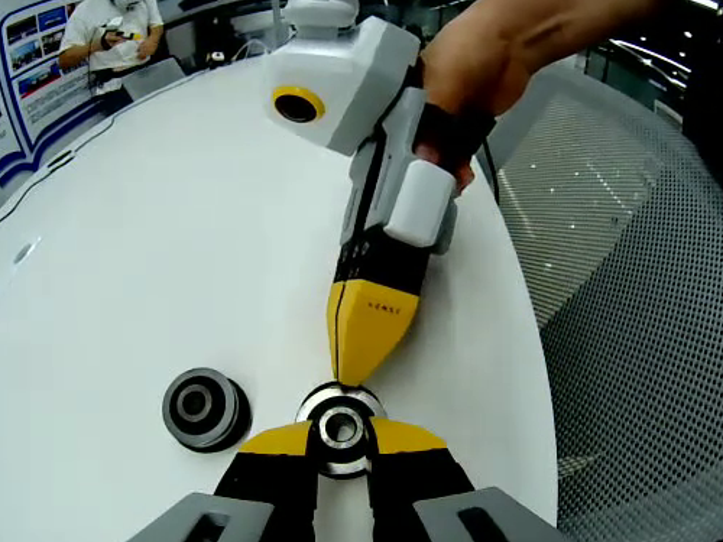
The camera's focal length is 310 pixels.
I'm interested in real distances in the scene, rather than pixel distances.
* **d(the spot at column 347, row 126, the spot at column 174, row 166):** 31.8cm
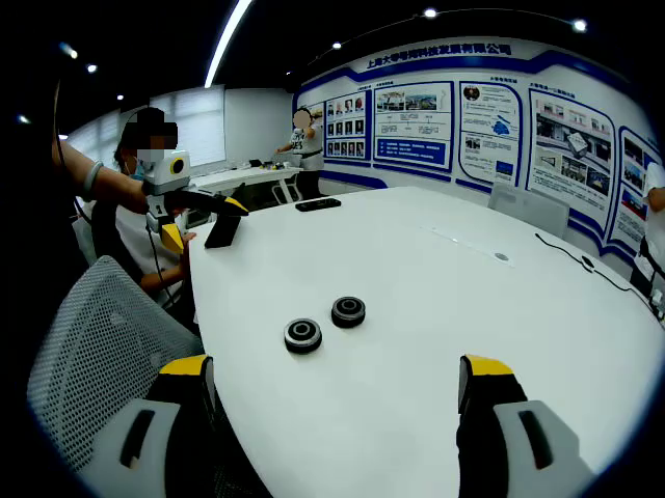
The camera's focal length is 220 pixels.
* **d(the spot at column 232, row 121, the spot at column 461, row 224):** 430.1cm
